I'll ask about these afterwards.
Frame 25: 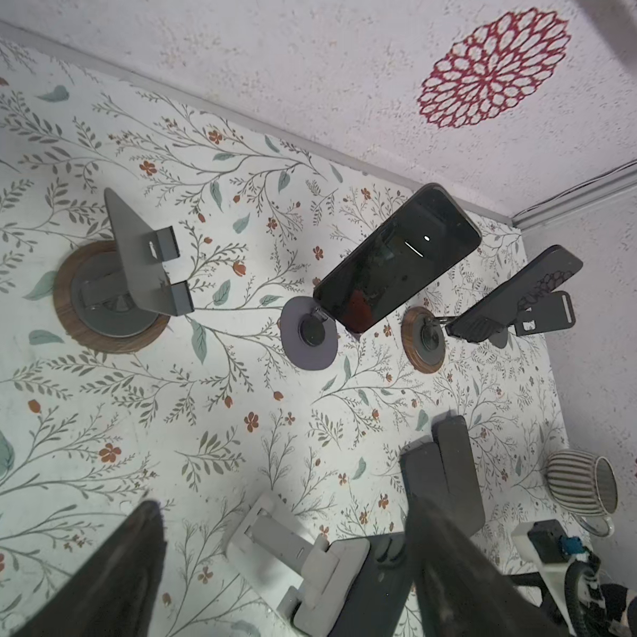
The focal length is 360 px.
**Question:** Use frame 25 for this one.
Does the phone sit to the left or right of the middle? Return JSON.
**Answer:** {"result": "right"}

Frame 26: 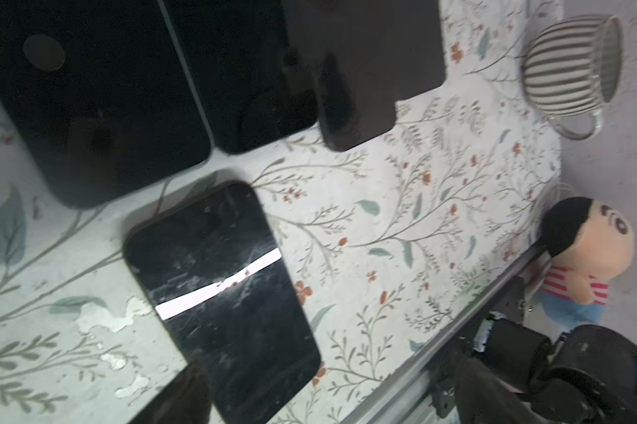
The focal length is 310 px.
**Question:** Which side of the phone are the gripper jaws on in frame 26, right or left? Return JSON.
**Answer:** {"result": "right"}

